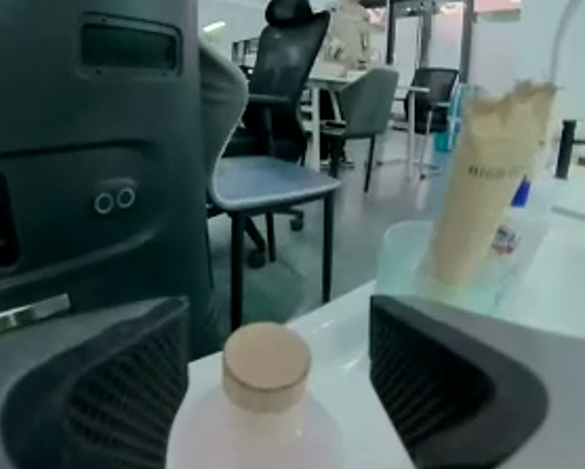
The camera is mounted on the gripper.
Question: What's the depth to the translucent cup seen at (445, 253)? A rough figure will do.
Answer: 149 millimetres

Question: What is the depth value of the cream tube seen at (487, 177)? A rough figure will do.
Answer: 116 millimetres

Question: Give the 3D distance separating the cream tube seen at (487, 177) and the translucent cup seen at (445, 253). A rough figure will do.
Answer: 45 millimetres

